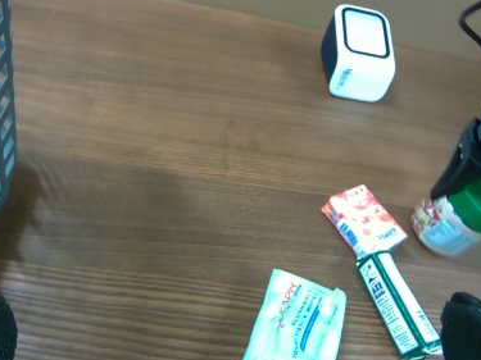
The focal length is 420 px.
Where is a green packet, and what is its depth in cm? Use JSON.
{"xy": [413, 335], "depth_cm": 35.5}
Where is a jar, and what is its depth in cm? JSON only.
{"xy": [455, 219], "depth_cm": 40.5}
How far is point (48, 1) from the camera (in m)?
0.611
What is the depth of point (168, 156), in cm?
46.3
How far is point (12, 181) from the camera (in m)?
0.399
